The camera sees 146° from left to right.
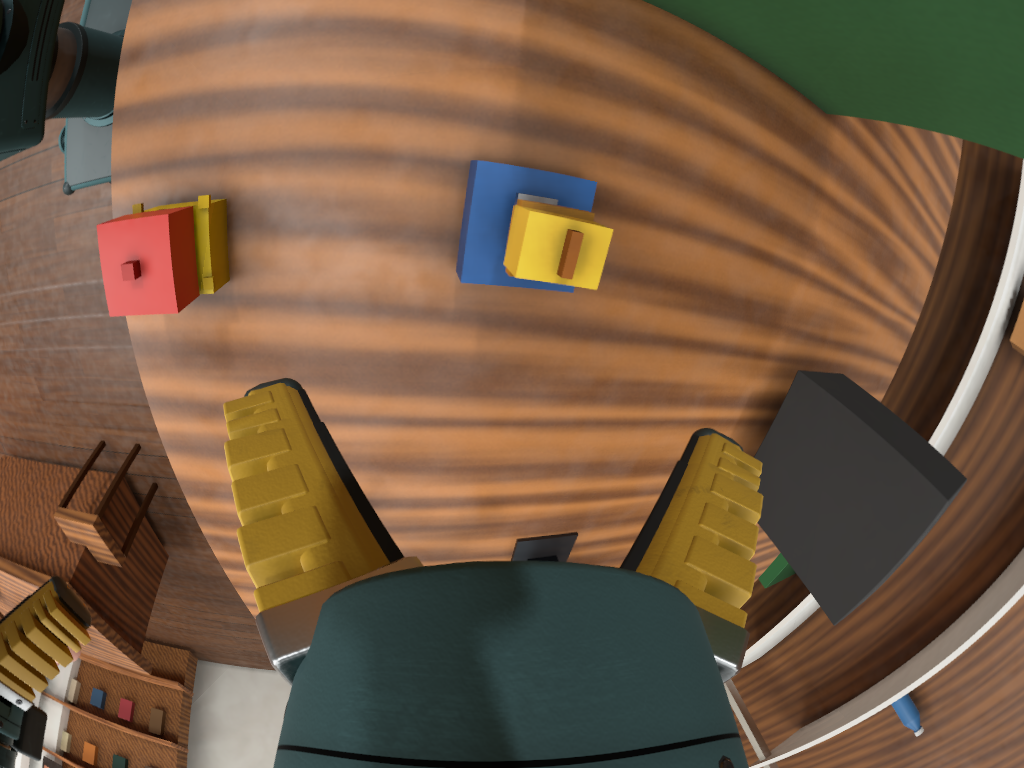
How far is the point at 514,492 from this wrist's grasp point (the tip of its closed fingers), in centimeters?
31.3

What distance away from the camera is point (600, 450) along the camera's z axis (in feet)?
1.355

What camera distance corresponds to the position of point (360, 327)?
0.930 feet

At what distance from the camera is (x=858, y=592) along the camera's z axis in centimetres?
25.2

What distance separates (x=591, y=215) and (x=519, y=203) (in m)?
0.041

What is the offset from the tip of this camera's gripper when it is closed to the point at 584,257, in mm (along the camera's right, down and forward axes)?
(41, -84, 81)

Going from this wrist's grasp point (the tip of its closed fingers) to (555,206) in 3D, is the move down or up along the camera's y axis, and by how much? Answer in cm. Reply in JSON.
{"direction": "up", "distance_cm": 11.3}

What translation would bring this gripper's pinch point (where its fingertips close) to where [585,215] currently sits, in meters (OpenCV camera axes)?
(0.044, -0.111, 0.089)

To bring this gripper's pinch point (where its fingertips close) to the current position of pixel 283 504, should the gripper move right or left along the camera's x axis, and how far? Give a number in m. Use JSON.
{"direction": "left", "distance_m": 0.039}

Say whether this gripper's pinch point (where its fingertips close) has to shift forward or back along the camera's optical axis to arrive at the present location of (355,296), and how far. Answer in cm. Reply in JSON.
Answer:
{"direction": "forward", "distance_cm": 15.4}

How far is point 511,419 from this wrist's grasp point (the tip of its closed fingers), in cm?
24.6

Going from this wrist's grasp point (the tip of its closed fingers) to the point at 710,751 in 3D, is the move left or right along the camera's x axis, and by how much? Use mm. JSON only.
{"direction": "right", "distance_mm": 24}

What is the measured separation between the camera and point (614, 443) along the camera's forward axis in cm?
41.3

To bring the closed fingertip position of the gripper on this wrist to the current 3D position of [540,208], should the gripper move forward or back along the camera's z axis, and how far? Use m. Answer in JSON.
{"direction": "forward", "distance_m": 0.081}

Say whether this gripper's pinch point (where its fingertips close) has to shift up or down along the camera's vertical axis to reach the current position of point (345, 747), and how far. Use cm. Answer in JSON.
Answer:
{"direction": "down", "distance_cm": 1.6}

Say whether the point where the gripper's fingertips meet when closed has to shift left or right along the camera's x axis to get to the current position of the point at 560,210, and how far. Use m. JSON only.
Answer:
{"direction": "right", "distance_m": 0.029}

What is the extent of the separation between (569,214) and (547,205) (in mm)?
14

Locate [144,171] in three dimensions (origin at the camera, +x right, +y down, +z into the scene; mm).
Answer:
(-262, -152, 172)

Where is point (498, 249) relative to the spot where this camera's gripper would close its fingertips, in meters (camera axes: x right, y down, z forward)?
(-0.005, -0.106, 0.133)
